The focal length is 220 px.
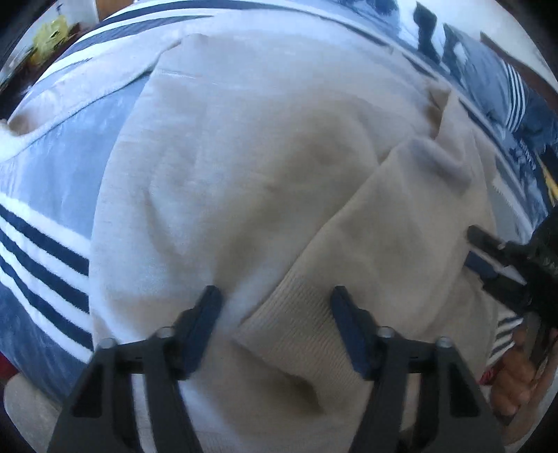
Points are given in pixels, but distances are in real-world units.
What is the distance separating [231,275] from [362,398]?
0.121 metres

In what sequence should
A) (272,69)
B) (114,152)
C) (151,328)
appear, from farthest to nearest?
(272,69), (114,152), (151,328)

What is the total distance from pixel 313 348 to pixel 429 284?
99 millimetres

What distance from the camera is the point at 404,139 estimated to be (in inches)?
6.43

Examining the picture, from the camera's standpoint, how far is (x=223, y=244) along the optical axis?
0.123m

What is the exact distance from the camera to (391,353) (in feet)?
0.202

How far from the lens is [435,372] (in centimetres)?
5.2

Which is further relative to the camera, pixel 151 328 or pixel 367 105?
pixel 367 105

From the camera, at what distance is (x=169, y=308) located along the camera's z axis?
4.27 inches

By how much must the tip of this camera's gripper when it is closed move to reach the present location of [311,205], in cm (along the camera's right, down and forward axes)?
(2.1, -5.3, 0.5)

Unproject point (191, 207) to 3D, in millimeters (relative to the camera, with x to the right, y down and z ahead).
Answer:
(-55, -16, 125)

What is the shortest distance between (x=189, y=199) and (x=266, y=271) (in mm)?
65

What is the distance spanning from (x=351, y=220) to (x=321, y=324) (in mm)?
67

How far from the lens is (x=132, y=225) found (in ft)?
0.377

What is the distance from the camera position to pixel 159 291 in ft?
0.362

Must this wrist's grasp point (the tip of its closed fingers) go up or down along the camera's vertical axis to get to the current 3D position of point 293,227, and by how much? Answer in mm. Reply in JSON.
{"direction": "up", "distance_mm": 38}

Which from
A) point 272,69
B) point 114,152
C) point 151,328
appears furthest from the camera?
point 272,69

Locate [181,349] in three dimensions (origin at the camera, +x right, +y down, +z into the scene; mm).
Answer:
(-37, 44, 65)

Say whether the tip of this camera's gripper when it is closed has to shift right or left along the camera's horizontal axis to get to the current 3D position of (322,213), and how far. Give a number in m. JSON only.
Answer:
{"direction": "right", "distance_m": 0.027}

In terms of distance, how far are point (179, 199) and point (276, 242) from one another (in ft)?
0.221

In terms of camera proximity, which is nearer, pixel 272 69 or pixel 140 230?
pixel 140 230

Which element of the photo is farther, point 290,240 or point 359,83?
point 359,83

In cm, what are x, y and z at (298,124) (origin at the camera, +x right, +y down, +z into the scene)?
(1.4, -8.2, 14.8)

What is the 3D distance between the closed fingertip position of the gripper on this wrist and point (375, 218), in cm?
7.9

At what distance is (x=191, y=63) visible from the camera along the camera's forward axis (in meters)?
0.165

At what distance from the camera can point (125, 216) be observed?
0.115 meters

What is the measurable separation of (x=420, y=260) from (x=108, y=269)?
216mm
